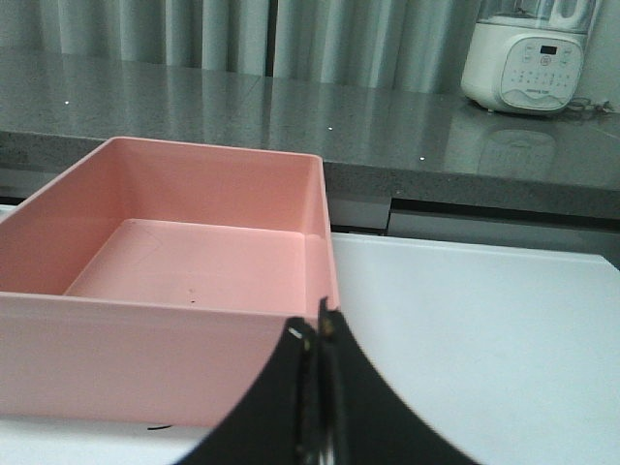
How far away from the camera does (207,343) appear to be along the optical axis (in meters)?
0.28

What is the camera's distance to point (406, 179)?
22.92 inches

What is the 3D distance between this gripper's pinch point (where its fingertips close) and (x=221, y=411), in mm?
222

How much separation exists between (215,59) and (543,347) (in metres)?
0.95

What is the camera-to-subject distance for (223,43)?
1120mm

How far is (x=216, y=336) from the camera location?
0.28 meters

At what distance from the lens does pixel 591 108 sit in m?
1.09

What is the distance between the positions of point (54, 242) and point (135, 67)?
730 mm

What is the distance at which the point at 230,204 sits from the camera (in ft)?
1.87

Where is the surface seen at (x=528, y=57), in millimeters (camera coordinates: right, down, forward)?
(409, -302, 889)

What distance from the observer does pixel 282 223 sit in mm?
582

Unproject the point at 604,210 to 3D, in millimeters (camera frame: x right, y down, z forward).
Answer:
(369, -13, 596)

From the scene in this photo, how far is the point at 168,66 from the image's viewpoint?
1.10 meters

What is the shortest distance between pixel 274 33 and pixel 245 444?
1147 millimetres

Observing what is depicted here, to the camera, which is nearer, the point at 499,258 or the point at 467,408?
the point at 467,408

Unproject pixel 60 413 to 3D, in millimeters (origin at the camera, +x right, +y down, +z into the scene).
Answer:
(-158, 123, 309)

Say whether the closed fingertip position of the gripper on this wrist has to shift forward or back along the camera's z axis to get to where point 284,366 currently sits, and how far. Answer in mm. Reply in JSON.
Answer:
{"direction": "back", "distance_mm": 29}

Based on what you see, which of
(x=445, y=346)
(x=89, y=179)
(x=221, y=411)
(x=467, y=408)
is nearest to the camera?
(x=221, y=411)

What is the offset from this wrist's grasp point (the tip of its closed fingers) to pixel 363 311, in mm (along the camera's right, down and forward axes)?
(51, 55, 341)

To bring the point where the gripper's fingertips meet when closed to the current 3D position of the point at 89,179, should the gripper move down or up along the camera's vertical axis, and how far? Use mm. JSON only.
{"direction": "up", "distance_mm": 73}

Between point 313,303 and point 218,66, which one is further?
point 218,66

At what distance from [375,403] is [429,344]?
37.0 centimetres

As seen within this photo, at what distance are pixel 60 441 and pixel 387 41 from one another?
1.03 m

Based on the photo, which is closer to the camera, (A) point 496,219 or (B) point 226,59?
(A) point 496,219

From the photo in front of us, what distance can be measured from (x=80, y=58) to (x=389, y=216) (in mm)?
822

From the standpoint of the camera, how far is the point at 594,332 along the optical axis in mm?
467

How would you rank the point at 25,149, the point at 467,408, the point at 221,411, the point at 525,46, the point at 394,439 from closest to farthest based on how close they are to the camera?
the point at 394,439 → the point at 221,411 → the point at 467,408 → the point at 25,149 → the point at 525,46
